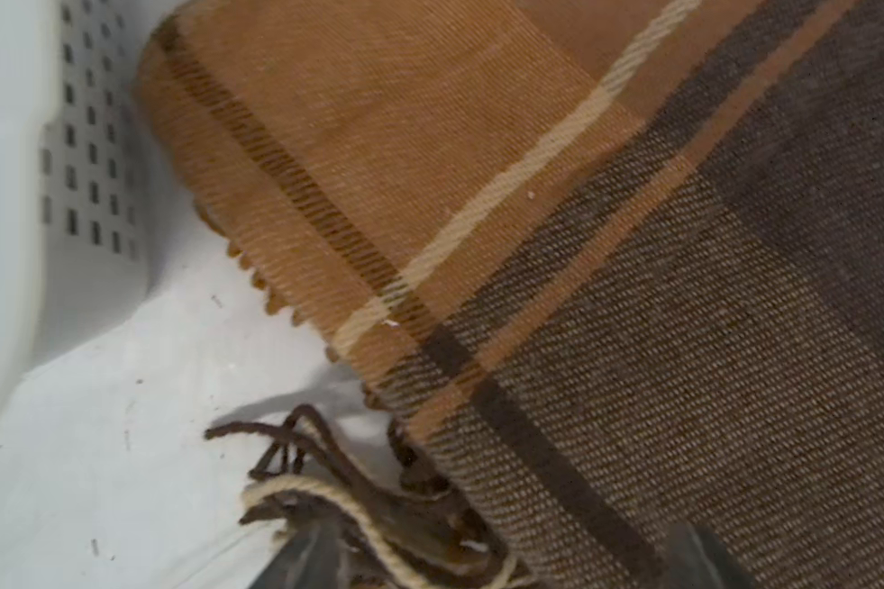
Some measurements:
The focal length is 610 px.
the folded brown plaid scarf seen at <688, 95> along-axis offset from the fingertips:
11cm
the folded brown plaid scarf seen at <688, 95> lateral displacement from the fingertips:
right: 5cm
